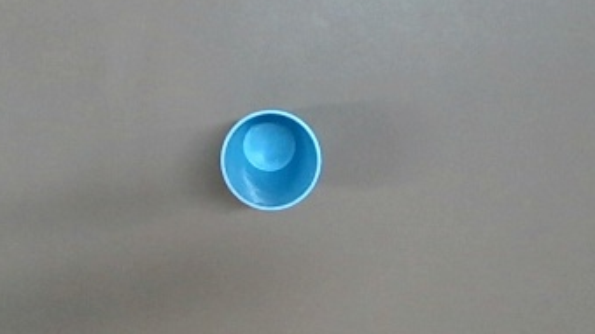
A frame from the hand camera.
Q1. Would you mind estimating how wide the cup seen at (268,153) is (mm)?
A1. About 88mm.

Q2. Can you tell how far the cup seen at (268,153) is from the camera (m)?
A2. About 0.629m.

